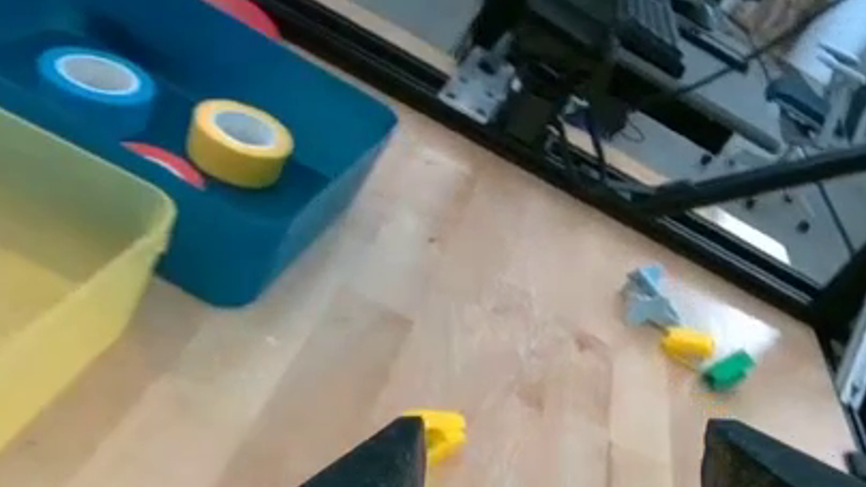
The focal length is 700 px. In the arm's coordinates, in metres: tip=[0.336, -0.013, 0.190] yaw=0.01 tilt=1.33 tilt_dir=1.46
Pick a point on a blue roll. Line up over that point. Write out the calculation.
Blue roll: at (93, 76)
Spot straight below the gripper: below the picture
Offset right in the picture ≈ -0.205 m
Offset up in the picture ≈ 0.337 m
Picture right, in the arm's axes = (cos(yaw), sin(yaw)) = (cos(0.01), sin(0.01)) = (1.000, 0.010)
Picture up, in the arm's axes = (-sin(yaw), cos(yaw)) = (-0.010, 1.000)
Move = offset right · picture right + offset up · picture up = -0.205 · (1.000, 0.010) + 0.337 · (-0.010, 1.000) = (-0.208, 0.335) m
New position = tip + move = (0.336, -0.013) + (-0.208, 0.335) = (0.128, 0.322) m
Length of the move = √((-0.208)² + 0.335²) = 0.394 m
Lined up already (within 0.02 m)? 0.394 ≥ 0.02, so no
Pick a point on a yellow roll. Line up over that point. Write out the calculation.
Yellow roll: at (243, 140)
Spot straight below the gripper: below the picture
Offset right in the picture ≈ -0.116 m
Offset up in the picture ≈ 0.351 m
Picture right, in the arm's axes = (cos(yaw), sin(yaw)) = (cos(0.01), sin(0.01)) = (1.000, 0.010)
Picture up, in the arm's axes = (-sin(yaw), cos(yaw)) = (-0.010, 1.000)
Move = offset right · picture right + offset up · picture up = -0.116 · (1.000, 0.010) + 0.351 · (-0.010, 1.000) = (-0.120, 0.350) m
New position = tip + move = (0.336, -0.013) + (-0.120, 0.350) = (0.216, 0.337) m
Length of the move = √((-0.120)² + 0.350²) = 0.370 m
Lined up already (within 0.02 m)? 0.370 ≥ 0.02, so no
